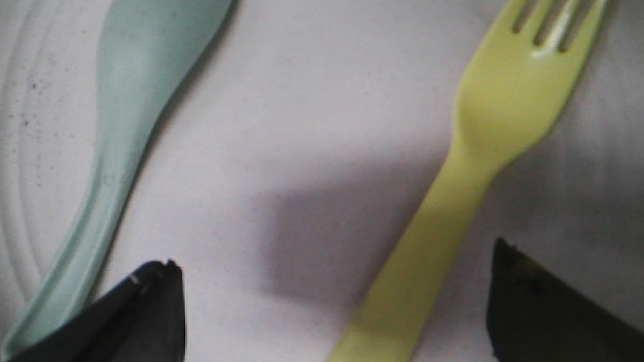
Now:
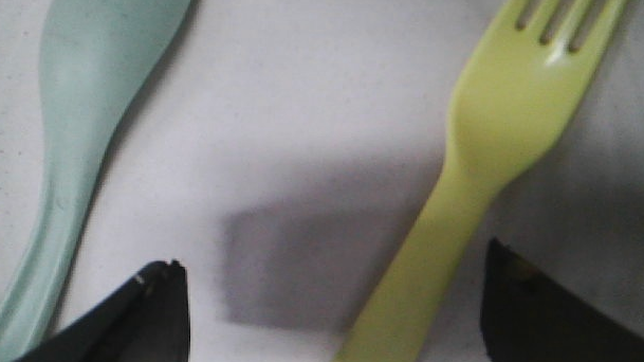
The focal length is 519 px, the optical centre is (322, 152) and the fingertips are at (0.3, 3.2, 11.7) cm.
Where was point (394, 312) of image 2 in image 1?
[404, 282]
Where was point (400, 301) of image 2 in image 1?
[407, 274]
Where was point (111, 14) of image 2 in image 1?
[163, 13]
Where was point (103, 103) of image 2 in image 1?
[151, 89]
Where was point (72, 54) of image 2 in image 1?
[127, 47]
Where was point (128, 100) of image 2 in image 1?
[173, 88]
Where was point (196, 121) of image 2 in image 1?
[231, 108]
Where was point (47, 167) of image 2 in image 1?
[97, 148]
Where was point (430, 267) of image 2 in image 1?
[436, 240]
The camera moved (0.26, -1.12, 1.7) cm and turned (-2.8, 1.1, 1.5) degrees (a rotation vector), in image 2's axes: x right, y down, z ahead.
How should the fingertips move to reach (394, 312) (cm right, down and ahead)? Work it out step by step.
Same point in image 1: (404, 282)
Lens distortion: small
Corrected for the turn = (404, 282) rotated by (2.8, -1.1, -1.5) degrees = (396, 253)
Parallax in y = 253 - 312 = -59 px
Pixels from centre = 253 - 152 = 101 px
Depth = (focal length * move down - pixels from centre * move ahead) / parallax = (519 * (-1.12) - 101 * 1.7) / (-59) = (-581.28 - 171.7) / (-59) = -752.98 / (-59) = 12.8 cm
Right of the camera = (x - centre x) * depth / focal length = (394 - 322) * 12.8 / 519 = 1.8 cm
Down from the camera = (y - centre y) * depth / focal length = (312 - 152) * 12.8 / 519 = 3.9 cm
Offset = (right, down, depth) - fingertips = (1.8, 3.9, 12.8) - (0.3, 3.2, 11.7) = (1.5, 0.7, 1.1) cm
Is that point where the fingertips would close? maybe
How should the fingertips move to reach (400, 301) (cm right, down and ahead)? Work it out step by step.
Same point in image 1: (407, 274)
Lens distortion: small
Corrected for the turn = (407, 274) rotated by (2.8, -1.1, -1.5) degrees = (399, 245)
Parallax in y = 245 - 301 = -56 px
Pixels from centre = 245 - 152 = 93 px
Depth = (focal length * move down - pixels from centre * move ahead) / parallax = (519 * (-1.12) - 93 * 1.7) / (-56) = (-581.28 - 158.1) / (-56) = -739.38 / (-56) = 13.2 cm
Right of the camera = (x - centre x) * depth / focal length = (400 - 322) * 13.2 / 519 = 2.0 cm
Down from the camera = (y - centre y) * depth / focal length = (301 - 152) * 13.2 / 519 = 3.8 cm
Offset = (right, down, depth) - fingertips = (2.0, 3.8, 13.2) - (0.3, 3.2, 11.7) = (1.7, 0.6, 1.5) cm
Is that point where the fingertips would close? maybe
